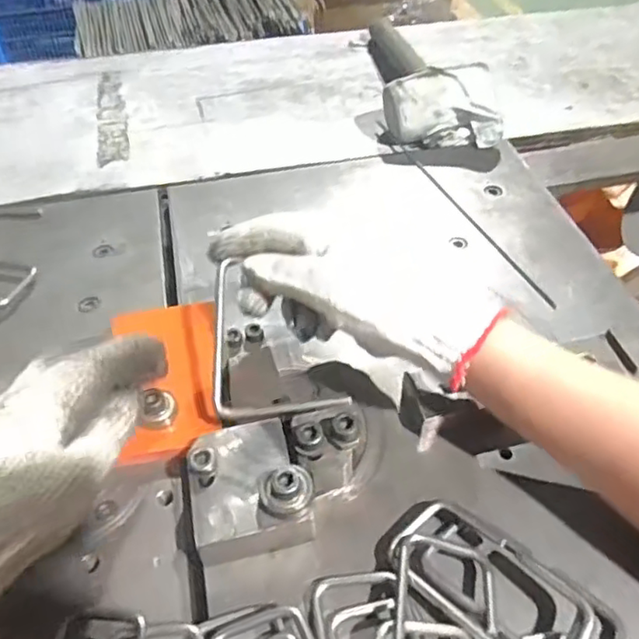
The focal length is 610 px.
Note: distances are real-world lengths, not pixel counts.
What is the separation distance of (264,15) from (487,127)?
1.138m

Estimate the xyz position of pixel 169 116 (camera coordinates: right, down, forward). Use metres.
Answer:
(-0.169, -0.228, 0.687)

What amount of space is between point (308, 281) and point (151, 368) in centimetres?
10.7

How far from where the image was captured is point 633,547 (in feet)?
1.090

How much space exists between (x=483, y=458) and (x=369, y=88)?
50.1 centimetres

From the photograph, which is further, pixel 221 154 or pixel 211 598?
pixel 221 154

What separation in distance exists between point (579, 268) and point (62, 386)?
1.331 feet

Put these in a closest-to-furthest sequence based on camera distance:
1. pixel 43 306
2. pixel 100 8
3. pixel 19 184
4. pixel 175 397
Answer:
1. pixel 175 397
2. pixel 43 306
3. pixel 19 184
4. pixel 100 8

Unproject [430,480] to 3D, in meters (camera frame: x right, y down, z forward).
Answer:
(0.069, 0.099, 0.374)

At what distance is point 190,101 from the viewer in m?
0.712

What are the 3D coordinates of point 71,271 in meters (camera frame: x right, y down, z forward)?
(-0.205, -0.040, 0.509)

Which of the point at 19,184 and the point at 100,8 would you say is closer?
the point at 19,184

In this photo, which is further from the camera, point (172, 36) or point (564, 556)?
point (172, 36)

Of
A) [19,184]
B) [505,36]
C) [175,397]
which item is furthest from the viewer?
[505,36]

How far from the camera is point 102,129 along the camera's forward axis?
0.664m

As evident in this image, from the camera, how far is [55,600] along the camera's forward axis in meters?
0.330

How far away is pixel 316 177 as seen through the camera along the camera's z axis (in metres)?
0.607

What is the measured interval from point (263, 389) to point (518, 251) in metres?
0.279

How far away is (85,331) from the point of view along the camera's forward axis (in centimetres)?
46.7

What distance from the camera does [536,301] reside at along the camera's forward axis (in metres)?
0.478

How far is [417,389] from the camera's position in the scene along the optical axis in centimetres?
40.0

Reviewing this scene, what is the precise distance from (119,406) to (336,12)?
7.676ft

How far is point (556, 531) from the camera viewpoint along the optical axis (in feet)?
1.144
